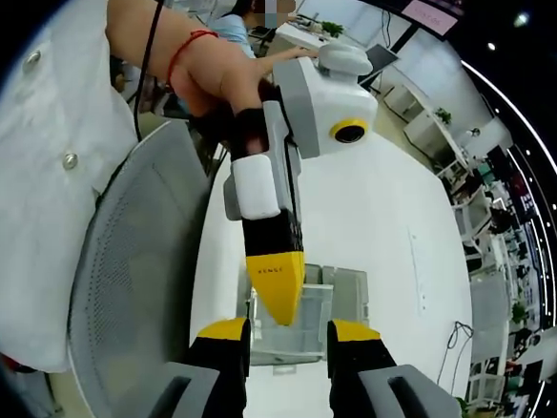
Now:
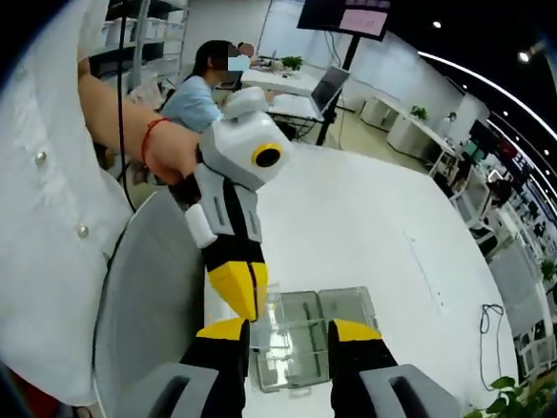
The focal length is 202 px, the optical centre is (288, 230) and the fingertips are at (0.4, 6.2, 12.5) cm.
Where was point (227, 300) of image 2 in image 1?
[264, 294]
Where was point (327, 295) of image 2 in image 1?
[329, 272]
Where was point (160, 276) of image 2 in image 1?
[156, 218]
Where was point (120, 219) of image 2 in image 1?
[122, 146]
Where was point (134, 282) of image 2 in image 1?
[126, 225]
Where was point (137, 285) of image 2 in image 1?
[129, 228]
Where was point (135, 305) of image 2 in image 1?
[123, 252]
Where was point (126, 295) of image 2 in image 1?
[114, 240]
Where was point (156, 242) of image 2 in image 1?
[159, 179]
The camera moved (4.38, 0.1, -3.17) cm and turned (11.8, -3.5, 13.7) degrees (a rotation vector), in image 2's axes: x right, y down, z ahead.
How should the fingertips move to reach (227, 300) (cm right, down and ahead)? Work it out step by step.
Match in image 1: (264, 294)
Lens distortion: small
With the camera's turn undone = (264, 294) rotated by (-11.8, 3.5, -13.7) degrees = (297, 346)
Parallax in x = 297 - 227 = 70 px
Pixels from centre = 297 - 288 = 9 px
Depth = (focal length * move right - pixels from centre * move ahead) / parallax = (202 * 4.38 - 9 * (-3.17)) / 70 = (884.76 - (-28.53)) / 70 = 913.29 / 70 = 13.0 cm
Right of the camera ~ -4.3 cm
Down from the camera ~ 4.9 cm
Offset = (right, down, depth) - fingertips = (-4.3, 4.9, 13.0) - (0.4, 6.2, 12.5) = (-4.7, -1.3, 0.5) cm
Between the fingers? maybe
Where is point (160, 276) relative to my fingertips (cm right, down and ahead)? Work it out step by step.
Match in image 1: (156, 218)
Lens distortion: too large to triangulate
Estimated depth ~ 27.2 cm
Right of the camera ~ -20.6 cm
Down from the camera ~ 7.3 cm
Offset = (right, down, depth) - fingertips = (-20.6, 7.3, 27.2) - (0.4, 6.2, 12.5) = (-21.0, 1.1, 14.7) cm
Between the fingers? no
